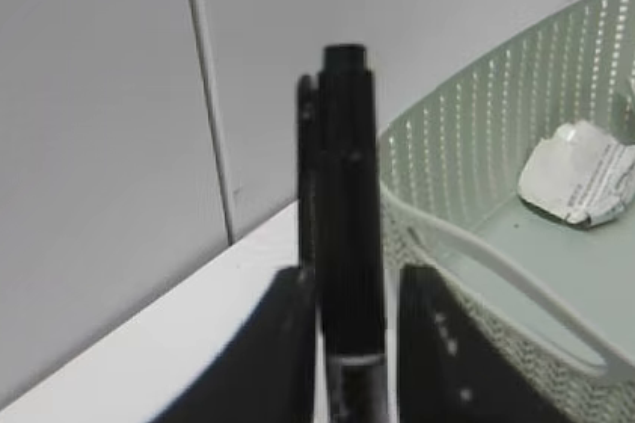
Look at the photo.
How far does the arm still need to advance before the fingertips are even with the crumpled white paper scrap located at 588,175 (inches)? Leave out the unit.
8.6

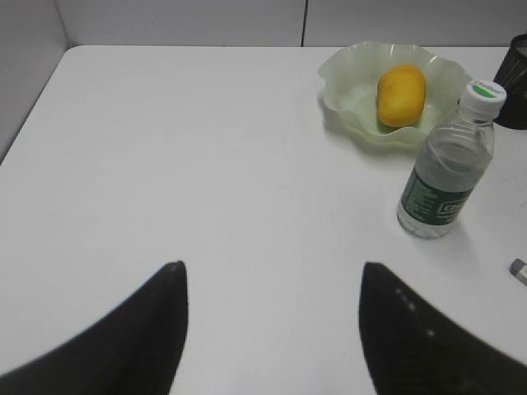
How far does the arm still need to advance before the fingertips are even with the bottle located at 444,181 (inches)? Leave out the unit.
9.6

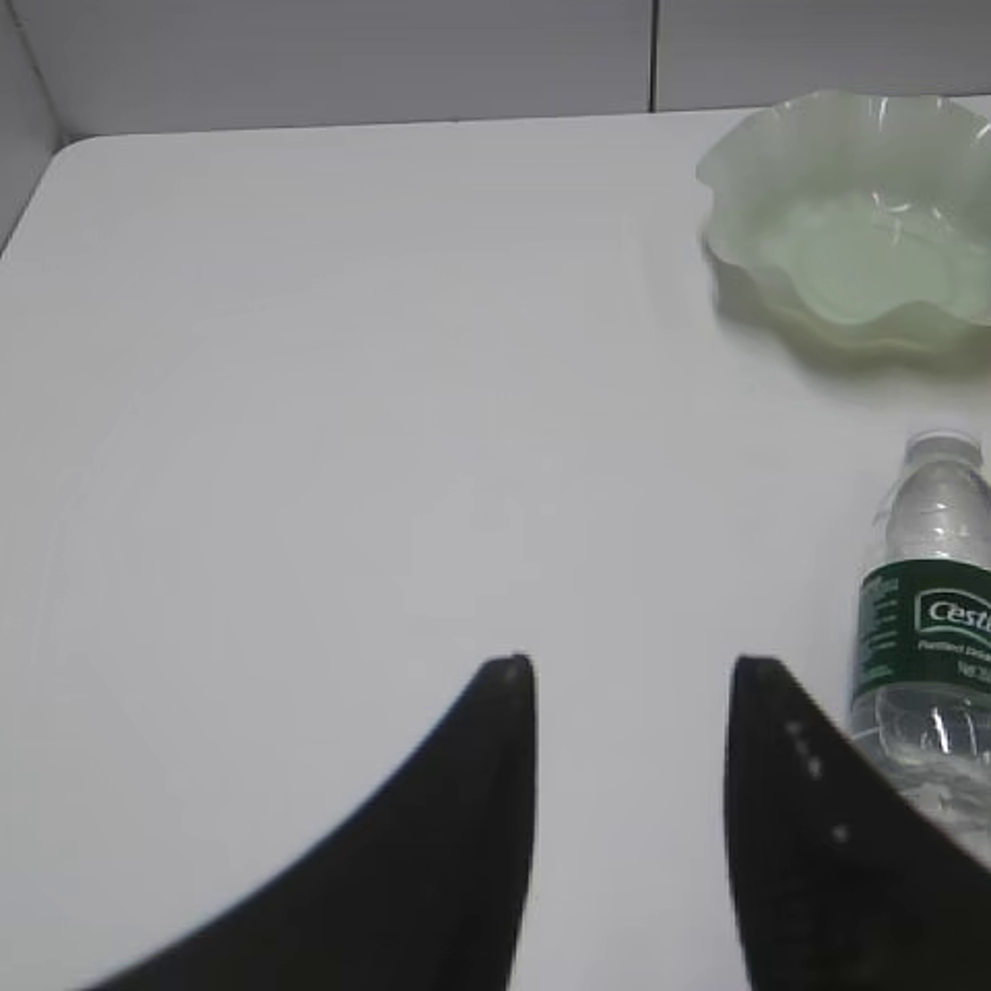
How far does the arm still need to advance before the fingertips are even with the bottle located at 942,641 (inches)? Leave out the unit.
7.9

